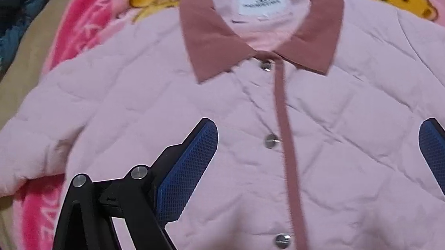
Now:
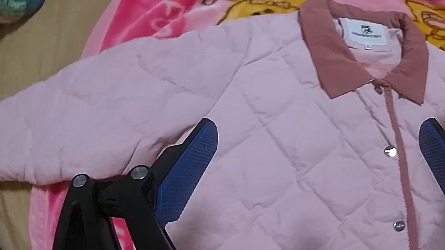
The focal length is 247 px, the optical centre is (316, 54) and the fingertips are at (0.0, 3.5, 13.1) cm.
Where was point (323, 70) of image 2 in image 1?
[193, 54]
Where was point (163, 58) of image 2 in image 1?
[70, 74]
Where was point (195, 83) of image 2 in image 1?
[87, 91]
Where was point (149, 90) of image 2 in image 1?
[59, 104]
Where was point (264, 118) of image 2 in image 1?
[134, 114]
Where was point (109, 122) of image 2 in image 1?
[35, 133]
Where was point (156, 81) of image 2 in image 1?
[64, 95]
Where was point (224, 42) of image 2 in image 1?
[113, 48]
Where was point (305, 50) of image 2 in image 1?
[180, 37]
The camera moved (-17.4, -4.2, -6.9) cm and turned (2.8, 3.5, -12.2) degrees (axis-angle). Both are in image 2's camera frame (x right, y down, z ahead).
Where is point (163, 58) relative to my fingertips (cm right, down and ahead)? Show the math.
Same point in image 1: (70, 74)
Lens distortion: too large to triangulate
Depth by eye ≈ 26.5 cm
Right of the camera ≈ -19.1 cm
Down from the camera ≈ 0.4 cm
Offset = (right, down, depth) − fingertips = (-19.1, 0.4, 26.5) − (0.0, 3.5, 13.1) = (-19.1, -3.1, 13.4) cm
Between the fingers? no
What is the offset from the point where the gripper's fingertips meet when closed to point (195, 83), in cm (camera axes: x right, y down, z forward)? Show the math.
Same point in image 1: (87, 91)
Lens distortion: too large to triangulate
Depth by eye ≈ 26.5 cm
Right of the camera ≈ -14.3 cm
Down from the camera ≈ 3.4 cm
Offset = (right, down, depth) − fingertips = (-14.3, 3.4, 26.5) − (0.0, 3.5, 13.1) = (-14.3, -0.1, 13.4) cm
Between the fingers? no
